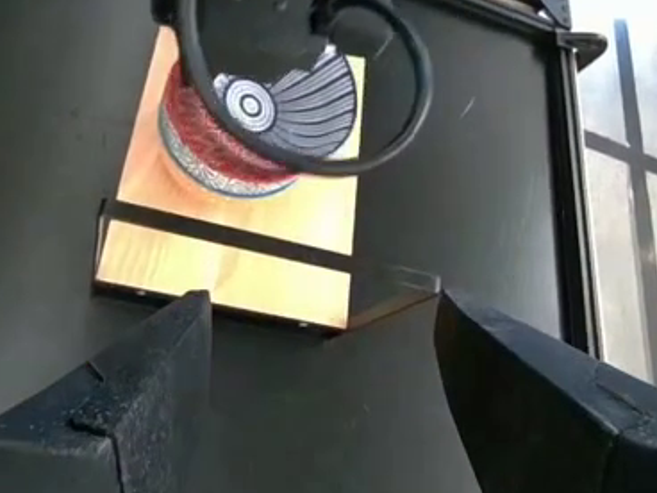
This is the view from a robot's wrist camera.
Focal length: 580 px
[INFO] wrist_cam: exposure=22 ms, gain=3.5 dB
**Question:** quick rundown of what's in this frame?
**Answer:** Two dark gripper fingers are in front of a dark surface, with a pale panel holding a round patterned red and grey item, a black loop over it, and a bright window-like area on the right.

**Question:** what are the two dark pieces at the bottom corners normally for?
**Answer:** gripping and holding objects

**Question:** Which one is deeper in the image, the spot at pixel (232, 268) or the spot at (70, 429)?
**Answer:** The spot at pixel (232, 268).

**Question:** Please tell me the depth of the spot at (638, 190) as seen from the camera. Measure in cm.
**Answer:** 226.0 centimetres.

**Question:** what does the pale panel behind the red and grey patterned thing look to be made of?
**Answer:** It looks like light-coloured wood.

**Question:** How far are the spot at (415, 417) and the spot at pixel (232, 268) from each other, in cm?
**Answer:** 21.3 centimetres.

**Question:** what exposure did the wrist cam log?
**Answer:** The logged exposure is 22 ms.

